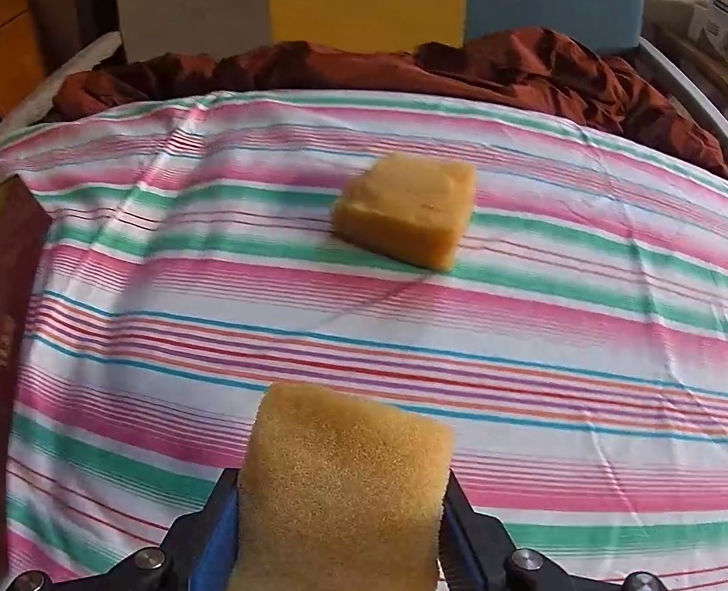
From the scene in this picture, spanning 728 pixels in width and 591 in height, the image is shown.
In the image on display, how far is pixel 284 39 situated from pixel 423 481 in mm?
897

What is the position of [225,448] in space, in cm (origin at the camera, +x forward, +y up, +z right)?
(16.4, -6.4, -5.9)

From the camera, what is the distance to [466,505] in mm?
87

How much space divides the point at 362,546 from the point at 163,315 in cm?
16.9

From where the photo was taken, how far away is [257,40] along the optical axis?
0.754 m

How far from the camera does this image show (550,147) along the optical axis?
0.305 metres

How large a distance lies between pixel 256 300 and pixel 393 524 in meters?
0.149

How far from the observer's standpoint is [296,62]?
0.350 metres

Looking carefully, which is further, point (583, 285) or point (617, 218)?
point (617, 218)

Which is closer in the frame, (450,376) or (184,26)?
(450,376)

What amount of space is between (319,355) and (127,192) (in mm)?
203

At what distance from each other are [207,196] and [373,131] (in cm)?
13.2

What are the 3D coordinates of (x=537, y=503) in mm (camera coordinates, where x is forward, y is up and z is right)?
(152, -85, 76)

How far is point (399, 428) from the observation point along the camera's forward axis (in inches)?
3.84

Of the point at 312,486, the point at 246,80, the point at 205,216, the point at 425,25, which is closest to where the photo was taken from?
the point at 312,486

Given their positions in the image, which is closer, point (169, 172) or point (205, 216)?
point (205, 216)

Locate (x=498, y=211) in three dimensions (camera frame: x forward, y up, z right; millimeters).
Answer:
(255, 55, 85)

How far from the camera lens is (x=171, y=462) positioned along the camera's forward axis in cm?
15.8

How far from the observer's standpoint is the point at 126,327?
0.664ft

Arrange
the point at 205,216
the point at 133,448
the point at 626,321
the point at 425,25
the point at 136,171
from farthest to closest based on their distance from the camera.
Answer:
the point at 425,25 → the point at 136,171 → the point at 205,216 → the point at 626,321 → the point at 133,448

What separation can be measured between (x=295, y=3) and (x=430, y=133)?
634 mm

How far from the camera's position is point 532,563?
0.210 ft

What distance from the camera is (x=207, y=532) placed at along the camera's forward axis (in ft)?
0.238
